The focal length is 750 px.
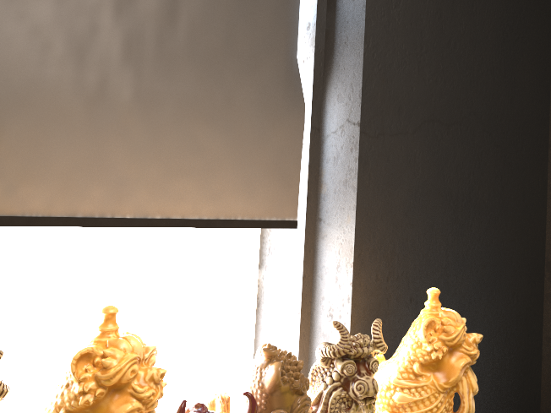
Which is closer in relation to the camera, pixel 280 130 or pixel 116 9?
pixel 116 9

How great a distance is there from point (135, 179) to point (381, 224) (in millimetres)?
915

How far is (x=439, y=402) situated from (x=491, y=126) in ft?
4.18

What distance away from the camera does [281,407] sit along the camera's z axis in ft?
6.41

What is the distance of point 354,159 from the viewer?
2669mm

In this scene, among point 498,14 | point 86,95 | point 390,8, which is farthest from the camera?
point 498,14

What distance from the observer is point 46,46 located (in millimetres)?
2169

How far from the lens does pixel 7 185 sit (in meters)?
2.14

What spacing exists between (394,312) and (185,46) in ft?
4.01

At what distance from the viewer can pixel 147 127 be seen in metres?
2.39

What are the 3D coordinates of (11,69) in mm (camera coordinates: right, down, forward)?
(-768, -395, 2109)

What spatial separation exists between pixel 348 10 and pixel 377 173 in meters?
0.61

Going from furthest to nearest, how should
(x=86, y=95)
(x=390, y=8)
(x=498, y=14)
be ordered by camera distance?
1. (x=498, y=14)
2. (x=390, y=8)
3. (x=86, y=95)

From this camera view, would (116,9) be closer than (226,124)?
Yes

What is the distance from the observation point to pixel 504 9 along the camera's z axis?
308 centimetres

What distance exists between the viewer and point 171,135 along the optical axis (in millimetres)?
2442

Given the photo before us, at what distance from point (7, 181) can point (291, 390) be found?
993mm

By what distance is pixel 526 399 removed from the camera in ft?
10.8

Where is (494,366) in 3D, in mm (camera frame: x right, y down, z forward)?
(881, 639, 3166)

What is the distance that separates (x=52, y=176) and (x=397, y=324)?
137cm

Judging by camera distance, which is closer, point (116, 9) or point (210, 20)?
point (116, 9)

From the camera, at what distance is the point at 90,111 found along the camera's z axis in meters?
2.27

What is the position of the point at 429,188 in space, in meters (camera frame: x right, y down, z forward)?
(0.58, -0.07, 2.88)
